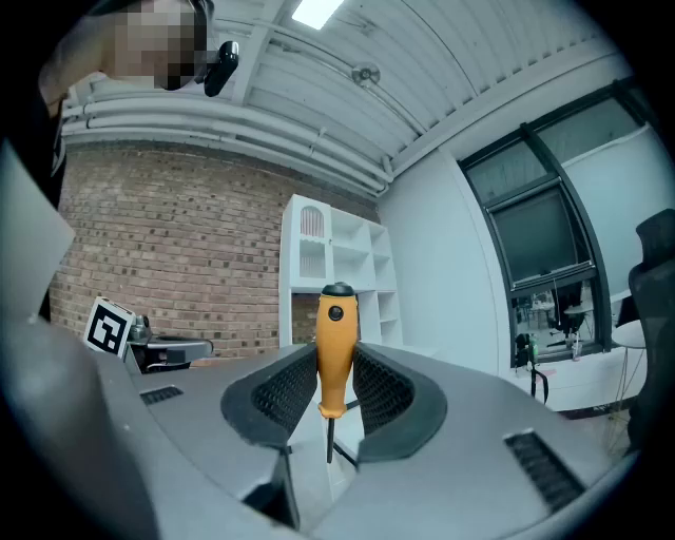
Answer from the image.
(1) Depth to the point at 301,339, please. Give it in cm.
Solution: 113.2
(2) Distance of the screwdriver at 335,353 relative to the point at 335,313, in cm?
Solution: 2.9
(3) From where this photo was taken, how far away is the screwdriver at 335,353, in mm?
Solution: 102
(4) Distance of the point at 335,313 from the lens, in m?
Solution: 0.103
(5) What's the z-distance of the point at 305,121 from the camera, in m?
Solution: 1.282
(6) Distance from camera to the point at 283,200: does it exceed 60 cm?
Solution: yes
